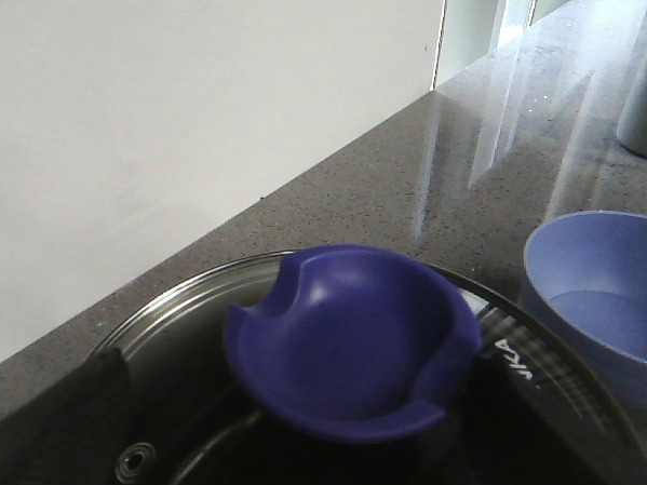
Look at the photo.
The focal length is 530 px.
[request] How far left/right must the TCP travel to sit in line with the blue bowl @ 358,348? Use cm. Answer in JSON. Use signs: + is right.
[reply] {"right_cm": 1.5}
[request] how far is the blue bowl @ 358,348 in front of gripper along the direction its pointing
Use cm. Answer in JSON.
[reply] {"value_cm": 1.6}
